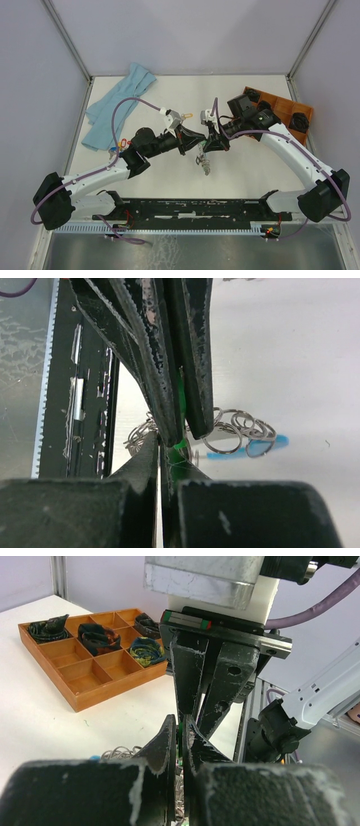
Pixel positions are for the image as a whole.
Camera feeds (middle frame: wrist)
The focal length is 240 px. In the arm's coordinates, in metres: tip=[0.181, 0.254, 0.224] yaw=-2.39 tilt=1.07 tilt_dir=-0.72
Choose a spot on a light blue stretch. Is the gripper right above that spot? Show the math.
Light blue stretch: at (274, 442)
Where the gripper would land: (185, 444)
Gap right in the picture ≈ 0.125 m
Gap up in the picture ≈ 0.001 m
Picture right, in the arm's axes = (cos(yaw), sin(yaw)) = (cos(-2.39), sin(-2.39)) = (-0.731, -0.683)
Picture up, in the arm's axes = (-sin(yaw), cos(yaw)) = (0.683, -0.731)
Move = gap right * picture right + gap up * picture up = 0.125 * (-0.731, -0.683) + 0.001 * (0.683, -0.731) = (-0.091, -0.086) m
New position = tip + move = (0.181, 0.254) + (-0.091, -0.086) = (0.090, 0.168) m
Distance to move = sqrt((-0.091)^2 + (-0.086)^2) = 0.125 m
Lined up (within 0.02 m)? 0.125 >= 0.02, so no
